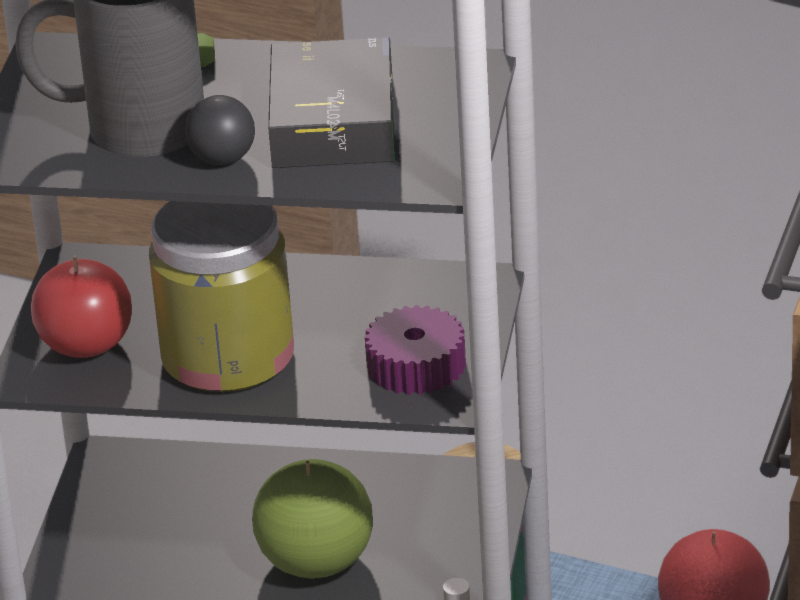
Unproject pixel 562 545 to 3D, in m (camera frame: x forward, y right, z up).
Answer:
(3.710, 0.182, -0.275)

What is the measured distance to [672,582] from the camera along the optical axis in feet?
7.260

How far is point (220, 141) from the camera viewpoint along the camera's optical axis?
1.861m

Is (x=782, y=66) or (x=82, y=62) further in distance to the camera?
(x=782, y=66)

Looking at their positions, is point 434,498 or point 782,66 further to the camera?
point 782,66

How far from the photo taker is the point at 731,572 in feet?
7.220

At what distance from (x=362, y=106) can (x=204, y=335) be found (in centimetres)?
17.2

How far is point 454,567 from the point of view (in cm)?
206.8

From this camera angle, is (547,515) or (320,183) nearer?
(320,183)

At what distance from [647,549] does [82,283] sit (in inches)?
71.10

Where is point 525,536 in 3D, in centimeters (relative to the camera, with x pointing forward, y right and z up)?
(218.3, 8.3, -15.6)

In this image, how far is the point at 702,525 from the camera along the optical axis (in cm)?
372.5

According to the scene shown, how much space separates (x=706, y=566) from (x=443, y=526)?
20.6 cm

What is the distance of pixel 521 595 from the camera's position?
2249 mm

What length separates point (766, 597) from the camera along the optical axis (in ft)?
7.289

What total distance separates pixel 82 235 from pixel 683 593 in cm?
200.8

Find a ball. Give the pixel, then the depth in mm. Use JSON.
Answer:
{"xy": [219, 130], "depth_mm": 1860}

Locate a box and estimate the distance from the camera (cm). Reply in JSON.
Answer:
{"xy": [331, 103], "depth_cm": 188.2}

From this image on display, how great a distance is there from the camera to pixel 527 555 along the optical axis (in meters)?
2.191
